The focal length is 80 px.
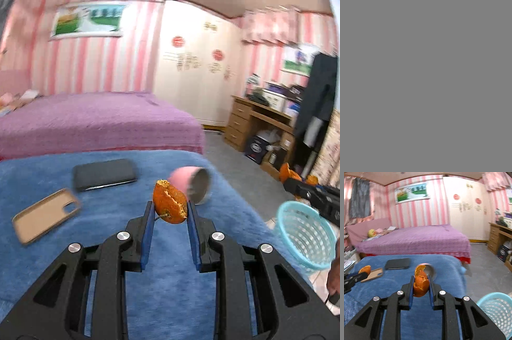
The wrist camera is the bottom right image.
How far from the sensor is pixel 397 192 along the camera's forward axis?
2.15 meters

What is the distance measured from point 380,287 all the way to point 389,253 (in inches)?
36.02

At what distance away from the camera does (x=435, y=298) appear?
71mm

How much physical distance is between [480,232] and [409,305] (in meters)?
2.75

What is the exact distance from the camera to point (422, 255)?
0.50 m

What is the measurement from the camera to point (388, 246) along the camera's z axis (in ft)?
3.50

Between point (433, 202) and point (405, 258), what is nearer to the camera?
point (405, 258)

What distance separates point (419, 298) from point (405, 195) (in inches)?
125.47

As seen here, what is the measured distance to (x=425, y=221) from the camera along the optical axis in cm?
268.2

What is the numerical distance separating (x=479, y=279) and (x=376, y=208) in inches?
128.86

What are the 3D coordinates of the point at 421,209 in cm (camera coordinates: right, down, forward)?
(-21.0, -164.4, 249.7)

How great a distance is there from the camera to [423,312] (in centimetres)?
19.6

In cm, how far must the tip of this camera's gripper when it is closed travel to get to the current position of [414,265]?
30.1

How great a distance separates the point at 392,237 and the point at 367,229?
1.06m

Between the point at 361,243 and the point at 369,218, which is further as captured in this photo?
the point at 369,218

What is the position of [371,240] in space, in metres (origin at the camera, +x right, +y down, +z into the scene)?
(-1.187, -0.342, 1.373)

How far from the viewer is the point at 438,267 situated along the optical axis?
386 mm

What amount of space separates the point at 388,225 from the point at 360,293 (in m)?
2.94

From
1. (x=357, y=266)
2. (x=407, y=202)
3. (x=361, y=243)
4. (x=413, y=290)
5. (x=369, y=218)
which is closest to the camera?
(x=413, y=290)

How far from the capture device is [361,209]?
120.1 centimetres

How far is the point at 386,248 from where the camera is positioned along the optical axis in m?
1.07

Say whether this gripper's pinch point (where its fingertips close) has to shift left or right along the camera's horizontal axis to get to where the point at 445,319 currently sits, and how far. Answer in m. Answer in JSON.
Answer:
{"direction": "right", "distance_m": 0.025}

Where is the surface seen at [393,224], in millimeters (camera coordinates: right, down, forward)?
(-1336, -1265, 2785)

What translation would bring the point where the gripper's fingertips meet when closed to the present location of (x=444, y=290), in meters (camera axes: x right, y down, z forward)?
(0.072, 0.084, 0.137)

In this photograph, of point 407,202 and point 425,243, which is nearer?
point 425,243

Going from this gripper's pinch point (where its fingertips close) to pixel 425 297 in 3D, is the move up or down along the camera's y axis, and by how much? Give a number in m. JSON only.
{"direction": "down", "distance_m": 0.104}

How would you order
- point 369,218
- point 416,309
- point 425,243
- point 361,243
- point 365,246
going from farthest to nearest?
point 369,218, point 361,243, point 365,246, point 425,243, point 416,309
